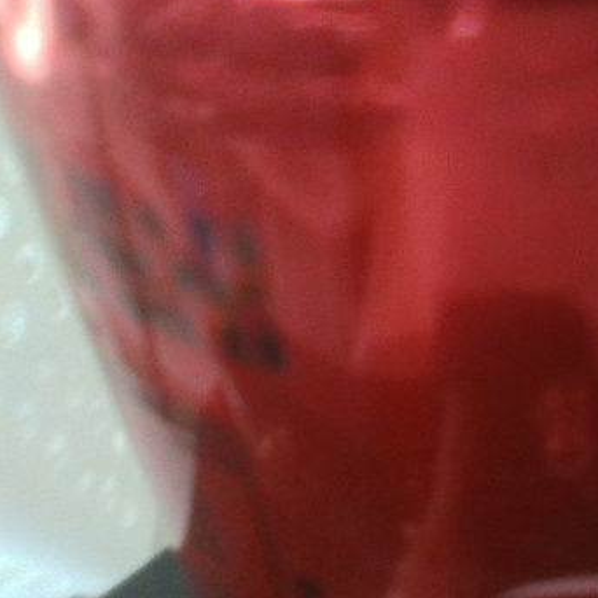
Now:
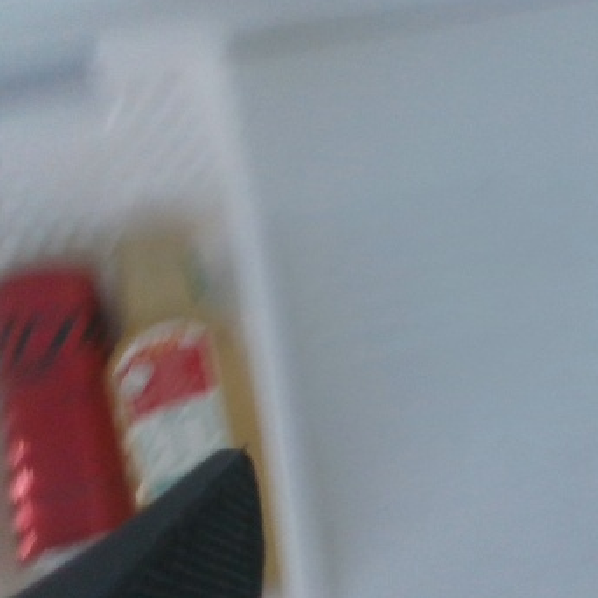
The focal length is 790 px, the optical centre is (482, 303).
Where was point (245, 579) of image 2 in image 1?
on the gripper
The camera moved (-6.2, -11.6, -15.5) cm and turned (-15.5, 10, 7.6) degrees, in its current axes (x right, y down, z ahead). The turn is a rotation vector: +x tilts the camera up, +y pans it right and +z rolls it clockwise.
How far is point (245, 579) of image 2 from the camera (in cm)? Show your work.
Same point in image 1: it moves with the camera, so can't triangulate
Depth ≈ 11.1 cm
